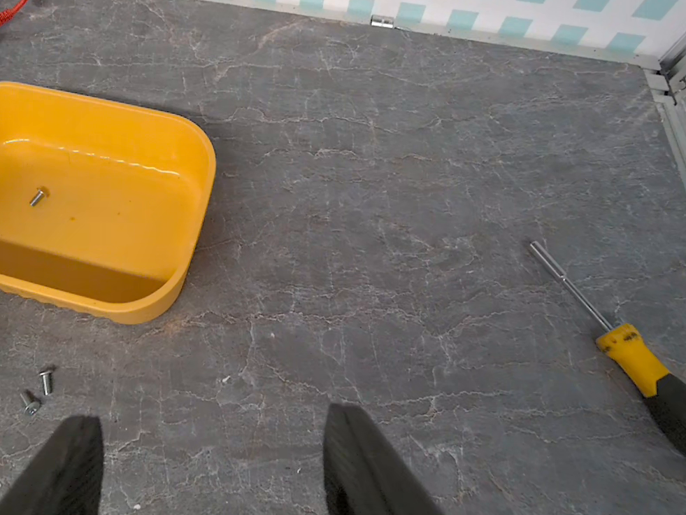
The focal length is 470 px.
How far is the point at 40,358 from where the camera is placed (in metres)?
0.328

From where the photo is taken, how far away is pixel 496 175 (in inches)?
19.59

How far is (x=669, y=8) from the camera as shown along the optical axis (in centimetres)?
60.8

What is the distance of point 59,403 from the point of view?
32.0 centimetres

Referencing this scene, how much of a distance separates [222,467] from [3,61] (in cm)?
45.1

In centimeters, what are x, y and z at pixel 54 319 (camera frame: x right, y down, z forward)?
(-22.7, 4.9, 34.1)

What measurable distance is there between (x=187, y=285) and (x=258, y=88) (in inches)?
8.74

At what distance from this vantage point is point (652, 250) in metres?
0.496

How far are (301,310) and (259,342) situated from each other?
0.140 ft

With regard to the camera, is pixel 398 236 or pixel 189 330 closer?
pixel 189 330

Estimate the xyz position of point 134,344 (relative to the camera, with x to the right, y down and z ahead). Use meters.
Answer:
(-0.161, 0.065, 0.350)

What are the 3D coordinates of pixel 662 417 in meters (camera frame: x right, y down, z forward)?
(0.209, 0.097, 0.417)

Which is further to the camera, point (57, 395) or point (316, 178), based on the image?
point (316, 178)

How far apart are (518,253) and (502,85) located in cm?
19.3

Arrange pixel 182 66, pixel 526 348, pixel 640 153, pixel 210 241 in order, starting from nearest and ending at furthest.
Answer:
pixel 210 241
pixel 526 348
pixel 182 66
pixel 640 153

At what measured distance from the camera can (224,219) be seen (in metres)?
0.412

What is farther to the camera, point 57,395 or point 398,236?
point 398,236

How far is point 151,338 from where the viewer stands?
35.6 centimetres

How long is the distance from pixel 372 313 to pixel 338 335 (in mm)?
34

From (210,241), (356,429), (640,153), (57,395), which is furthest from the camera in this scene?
(640,153)

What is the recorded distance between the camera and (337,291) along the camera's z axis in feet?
1.345

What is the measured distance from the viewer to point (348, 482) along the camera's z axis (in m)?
0.085

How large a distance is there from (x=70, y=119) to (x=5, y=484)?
27.5 cm
